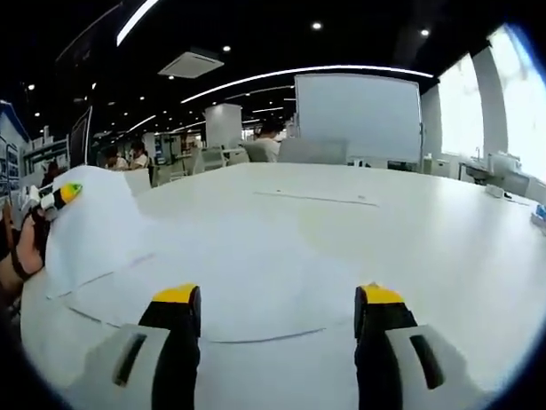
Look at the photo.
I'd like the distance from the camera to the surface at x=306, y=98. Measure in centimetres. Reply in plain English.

Depth: 108.8 centimeters.

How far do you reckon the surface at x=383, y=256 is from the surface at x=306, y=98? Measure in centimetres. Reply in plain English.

About 119.3 centimeters, straight-line.

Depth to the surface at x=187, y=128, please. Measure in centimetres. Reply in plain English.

479.7 centimeters or so.

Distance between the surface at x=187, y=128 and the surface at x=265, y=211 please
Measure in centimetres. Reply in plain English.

I get 561.1 centimeters.

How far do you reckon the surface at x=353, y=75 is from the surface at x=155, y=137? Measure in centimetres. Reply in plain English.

I'd say 572.0 centimeters.

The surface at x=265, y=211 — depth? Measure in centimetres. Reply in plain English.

The depth is 33.3 centimeters.

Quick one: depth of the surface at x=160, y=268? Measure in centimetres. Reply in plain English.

That's 17.6 centimeters.

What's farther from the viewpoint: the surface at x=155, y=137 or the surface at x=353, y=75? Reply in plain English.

The surface at x=155, y=137 is farther.

